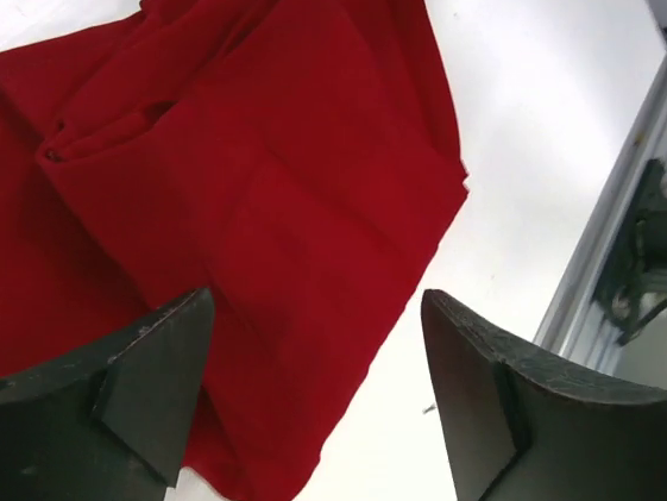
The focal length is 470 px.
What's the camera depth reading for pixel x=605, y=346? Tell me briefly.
Pixel x=605, y=346 sits about 18.4 inches away.
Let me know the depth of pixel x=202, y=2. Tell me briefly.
7.6 inches.
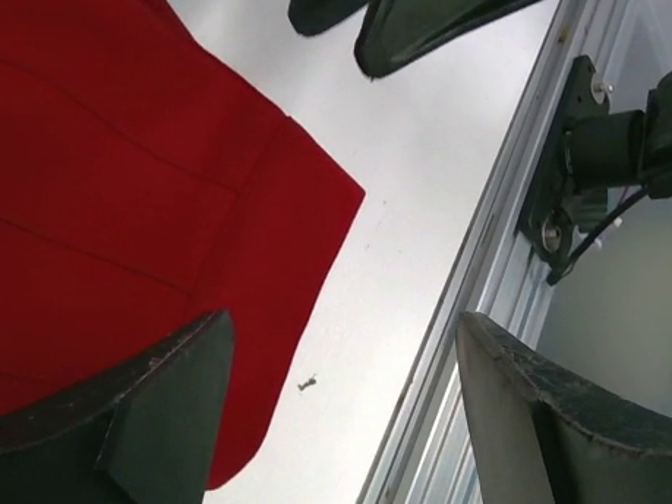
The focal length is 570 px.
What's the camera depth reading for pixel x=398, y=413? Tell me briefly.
Pixel x=398, y=413 sits about 13.7 inches away.
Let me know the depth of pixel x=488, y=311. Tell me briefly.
16.5 inches.
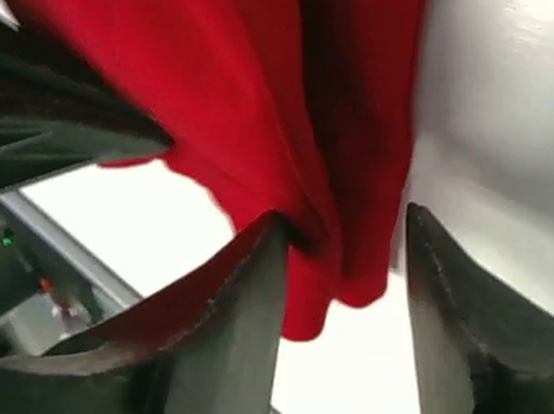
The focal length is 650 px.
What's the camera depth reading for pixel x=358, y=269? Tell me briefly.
Pixel x=358, y=269 sits about 7.1 inches away.
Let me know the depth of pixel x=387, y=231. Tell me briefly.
6.7 inches.
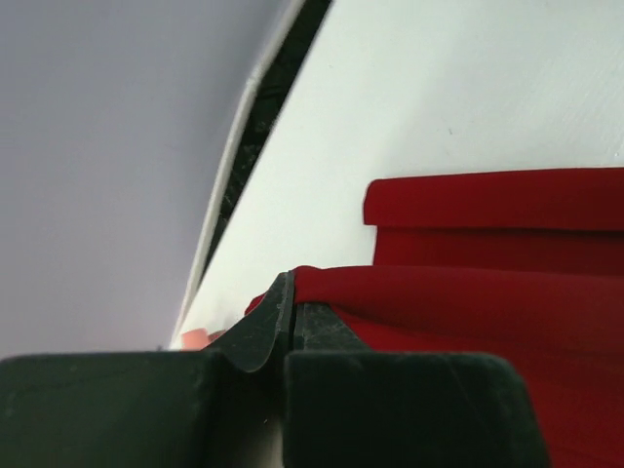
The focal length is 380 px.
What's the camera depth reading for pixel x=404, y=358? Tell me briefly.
Pixel x=404, y=358 sits about 1.3 inches away.
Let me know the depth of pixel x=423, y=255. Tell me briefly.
12.1 inches.
